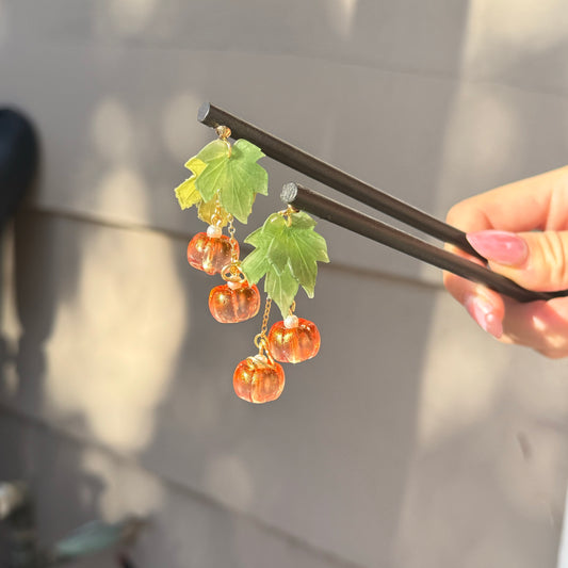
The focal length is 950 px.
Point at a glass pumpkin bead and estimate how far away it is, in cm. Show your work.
Location: (294, 340)
Opposite edges: (269, 344), (320, 337)
Apparent span = sqrt((320 - 269)^2 + (344 - 337)^2) = 51 px
Actual span ≈ 1.3 cm
Depth = focal length * actual span / apparent span = 950 * 1.3 / 51 = 24.2 cm
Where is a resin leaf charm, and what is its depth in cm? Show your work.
Location: (286, 256)
Opposite edges: (282, 315), (294, 211)
Apparent span = sqrt((294 - 282)^2 + (315 - 211)^2) = 105 px
Actual span ≈ 2.4 cm
Depth = focal length * actual span / apparent span = 950 * 2.4 / 105 = 21.7 cm
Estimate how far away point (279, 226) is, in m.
0.220
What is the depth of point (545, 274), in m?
0.255
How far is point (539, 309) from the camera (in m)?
0.274
